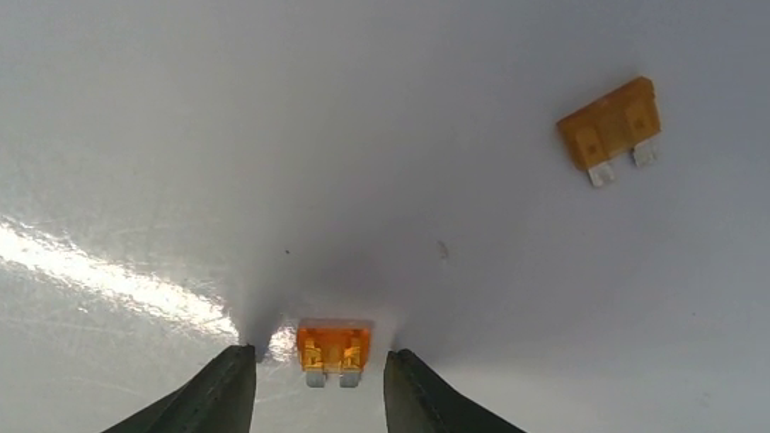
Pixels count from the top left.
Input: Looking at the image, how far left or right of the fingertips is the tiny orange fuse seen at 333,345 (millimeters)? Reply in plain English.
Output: About 7 mm to the right, I think.
